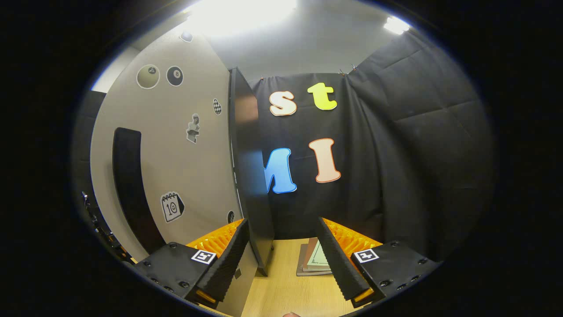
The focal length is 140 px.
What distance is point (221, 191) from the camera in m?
0.291

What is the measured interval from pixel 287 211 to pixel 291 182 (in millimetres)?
210

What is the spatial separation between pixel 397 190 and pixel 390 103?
1.803ft

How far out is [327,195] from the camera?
832mm

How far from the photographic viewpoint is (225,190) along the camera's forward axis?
0.309 meters

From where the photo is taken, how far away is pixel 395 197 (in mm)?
570

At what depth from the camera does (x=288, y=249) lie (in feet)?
2.121

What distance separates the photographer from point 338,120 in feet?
2.833

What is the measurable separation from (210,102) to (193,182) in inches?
8.24

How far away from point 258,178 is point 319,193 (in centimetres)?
45.2

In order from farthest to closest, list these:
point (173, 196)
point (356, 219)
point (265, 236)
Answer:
point (356, 219) → point (265, 236) → point (173, 196)

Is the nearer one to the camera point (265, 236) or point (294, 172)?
point (265, 236)

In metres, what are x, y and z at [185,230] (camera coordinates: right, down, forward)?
(-0.145, 0.117, 0.150)

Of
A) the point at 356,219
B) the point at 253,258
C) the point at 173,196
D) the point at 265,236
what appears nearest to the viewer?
the point at 173,196

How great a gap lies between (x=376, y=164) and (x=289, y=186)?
55.9 centimetres

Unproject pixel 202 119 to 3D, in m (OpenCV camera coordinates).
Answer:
(-0.165, -0.100, 0.245)

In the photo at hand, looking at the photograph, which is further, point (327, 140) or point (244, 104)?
point (327, 140)

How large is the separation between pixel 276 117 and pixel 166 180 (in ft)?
2.820

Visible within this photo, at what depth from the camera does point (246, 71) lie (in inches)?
39.52

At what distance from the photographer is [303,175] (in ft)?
2.801

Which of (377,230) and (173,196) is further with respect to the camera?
(377,230)

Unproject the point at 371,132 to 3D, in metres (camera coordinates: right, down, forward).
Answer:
(0.550, -0.205, 0.718)

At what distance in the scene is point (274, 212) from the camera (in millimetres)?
837
